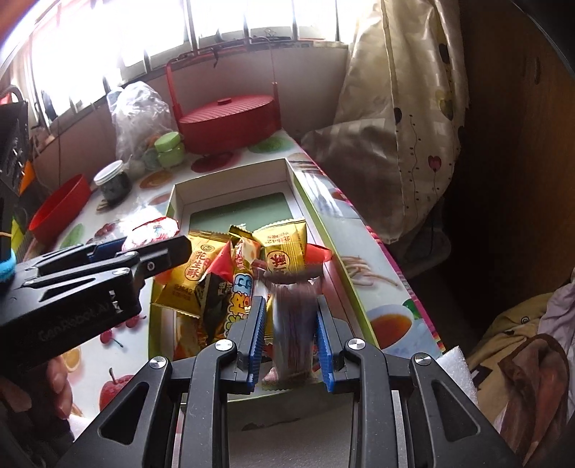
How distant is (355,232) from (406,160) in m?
0.368

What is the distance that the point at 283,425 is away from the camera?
0.368 feet

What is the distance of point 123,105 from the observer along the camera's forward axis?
11.84 inches

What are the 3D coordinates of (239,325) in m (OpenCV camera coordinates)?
(-0.021, 0.036, 0.093)

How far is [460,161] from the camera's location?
0.436 m

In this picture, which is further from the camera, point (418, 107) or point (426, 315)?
point (418, 107)

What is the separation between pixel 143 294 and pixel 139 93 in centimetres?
42.6

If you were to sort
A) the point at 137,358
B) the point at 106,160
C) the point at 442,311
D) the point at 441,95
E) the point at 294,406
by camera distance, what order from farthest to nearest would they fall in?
the point at 442,311 > the point at 106,160 > the point at 441,95 > the point at 137,358 > the point at 294,406

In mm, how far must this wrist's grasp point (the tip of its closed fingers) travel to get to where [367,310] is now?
74

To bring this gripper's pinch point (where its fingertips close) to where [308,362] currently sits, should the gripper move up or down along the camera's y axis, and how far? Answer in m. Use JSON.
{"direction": "down", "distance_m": 0.025}

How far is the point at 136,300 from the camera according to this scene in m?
0.071

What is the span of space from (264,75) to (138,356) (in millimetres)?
659

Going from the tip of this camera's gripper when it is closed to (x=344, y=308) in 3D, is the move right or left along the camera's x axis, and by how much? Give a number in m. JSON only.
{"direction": "right", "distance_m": 0.042}

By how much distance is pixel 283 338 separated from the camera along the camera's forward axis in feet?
0.336

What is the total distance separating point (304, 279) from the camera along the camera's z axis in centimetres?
10.9

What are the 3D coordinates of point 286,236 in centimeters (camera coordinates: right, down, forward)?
(0.0, -0.6, 14.6)

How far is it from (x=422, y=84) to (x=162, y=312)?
2.083 ft

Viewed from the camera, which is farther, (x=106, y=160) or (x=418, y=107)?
(x=106, y=160)

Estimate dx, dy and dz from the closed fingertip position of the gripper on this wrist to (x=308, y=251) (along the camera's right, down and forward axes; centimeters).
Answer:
(1.4, -3.2, 2.3)

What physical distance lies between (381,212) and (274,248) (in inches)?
18.25

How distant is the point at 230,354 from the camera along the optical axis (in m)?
0.073

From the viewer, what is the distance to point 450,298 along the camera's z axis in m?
0.663

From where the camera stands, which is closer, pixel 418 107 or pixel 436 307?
pixel 418 107

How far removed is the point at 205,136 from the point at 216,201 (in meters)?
0.188

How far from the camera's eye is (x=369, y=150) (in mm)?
489

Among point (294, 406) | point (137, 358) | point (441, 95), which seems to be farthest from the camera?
point (441, 95)

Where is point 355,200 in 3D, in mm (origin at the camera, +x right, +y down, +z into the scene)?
(184, -118, 560)
